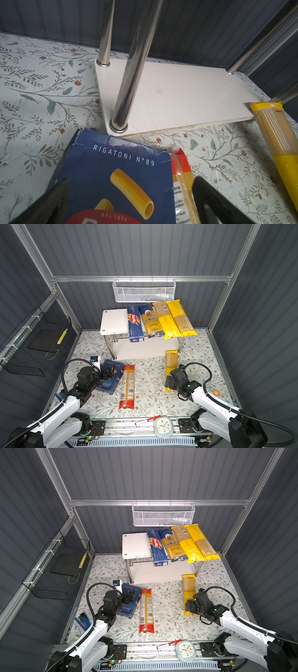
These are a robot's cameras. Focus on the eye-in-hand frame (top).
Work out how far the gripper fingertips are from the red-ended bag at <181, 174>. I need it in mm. 145 mm
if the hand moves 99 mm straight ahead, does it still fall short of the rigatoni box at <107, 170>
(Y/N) N
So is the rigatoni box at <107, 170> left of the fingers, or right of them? Left
